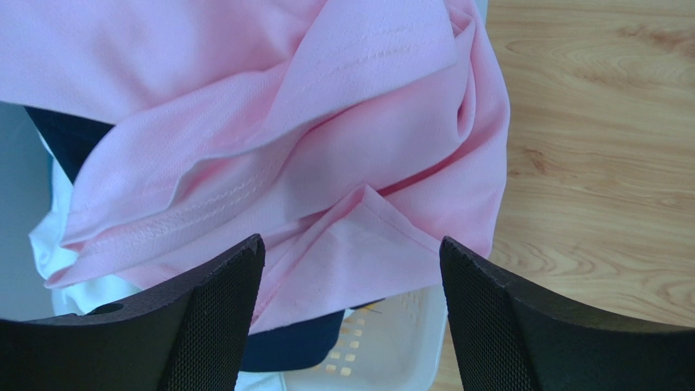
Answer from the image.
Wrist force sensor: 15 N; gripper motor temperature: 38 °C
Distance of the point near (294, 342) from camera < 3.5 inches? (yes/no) no
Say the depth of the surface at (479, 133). around 6.8 inches
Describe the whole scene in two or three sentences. A crumpled pile of fabric, mostly light pink with some dark and white pieces, lies in and over a pale plastic container with holes in it. A light wood-grain surface is visible on the right. Two dark gripper fingers reach in from the bottom corners.
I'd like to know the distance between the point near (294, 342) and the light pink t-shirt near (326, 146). around 4.7 inches
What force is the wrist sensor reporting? The wrist sensor is reporting a force of 15 N.
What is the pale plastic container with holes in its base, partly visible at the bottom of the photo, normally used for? It is normally used for holding or carrying things such as laundry.
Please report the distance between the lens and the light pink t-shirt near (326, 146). around 6.3 inches
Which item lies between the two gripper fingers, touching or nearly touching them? The pink fabric
